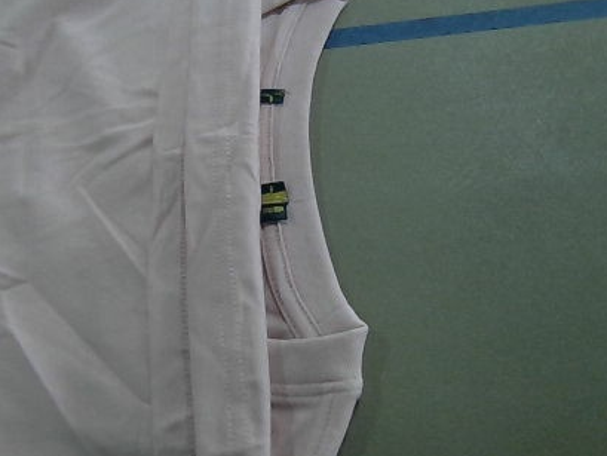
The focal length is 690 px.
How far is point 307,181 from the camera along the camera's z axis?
0.915ft

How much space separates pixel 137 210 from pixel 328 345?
0.10m

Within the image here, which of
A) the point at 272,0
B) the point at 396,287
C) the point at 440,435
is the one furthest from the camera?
the point at 272,0

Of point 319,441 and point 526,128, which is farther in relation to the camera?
point 526,128

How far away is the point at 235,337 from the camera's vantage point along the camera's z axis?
25.0cm

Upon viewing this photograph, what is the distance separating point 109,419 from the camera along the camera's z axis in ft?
0.82

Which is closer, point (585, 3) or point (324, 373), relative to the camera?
point (324, 373)

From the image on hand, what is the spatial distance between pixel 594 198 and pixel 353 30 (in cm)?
12.4

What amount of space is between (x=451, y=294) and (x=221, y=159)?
106 mm

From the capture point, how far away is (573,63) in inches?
11.17

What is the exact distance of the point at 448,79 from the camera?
11.38 inches

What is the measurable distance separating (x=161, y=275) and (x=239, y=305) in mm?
36

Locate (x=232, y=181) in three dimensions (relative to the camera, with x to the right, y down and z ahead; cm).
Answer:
(-2.9, -1.8, 27.5)

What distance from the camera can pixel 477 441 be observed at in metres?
0.23

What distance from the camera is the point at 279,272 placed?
0.26m

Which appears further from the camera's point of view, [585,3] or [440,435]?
[585,3]

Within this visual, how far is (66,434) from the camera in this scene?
24.8 cm

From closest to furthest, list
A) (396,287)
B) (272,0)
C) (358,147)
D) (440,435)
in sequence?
(440,435) → (396,287) → (358,147) → (272,0)

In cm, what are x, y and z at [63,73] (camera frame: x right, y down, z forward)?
(-11.0, -7.1, 31.5)

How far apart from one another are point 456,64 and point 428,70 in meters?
0.01

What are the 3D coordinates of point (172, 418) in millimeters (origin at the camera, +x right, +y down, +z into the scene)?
(-47, 69, 245)

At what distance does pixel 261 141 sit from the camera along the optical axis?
0.29 meters
